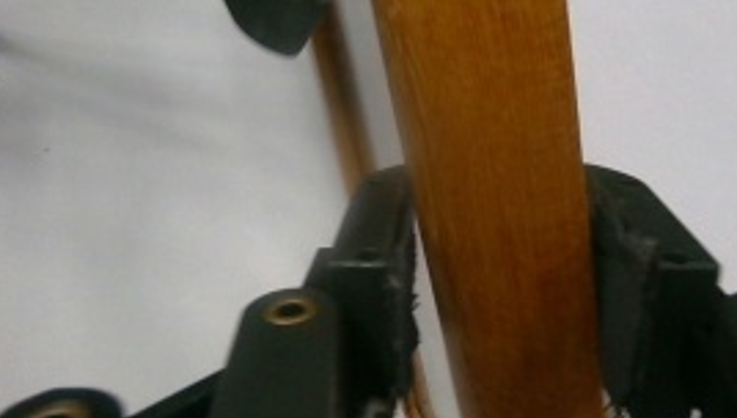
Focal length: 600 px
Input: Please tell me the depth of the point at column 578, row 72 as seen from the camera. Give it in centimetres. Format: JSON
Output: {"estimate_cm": 35.4}
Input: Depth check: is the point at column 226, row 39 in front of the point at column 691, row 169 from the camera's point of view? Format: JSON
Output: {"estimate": false}
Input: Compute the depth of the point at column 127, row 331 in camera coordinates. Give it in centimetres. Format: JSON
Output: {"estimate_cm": 25.2}
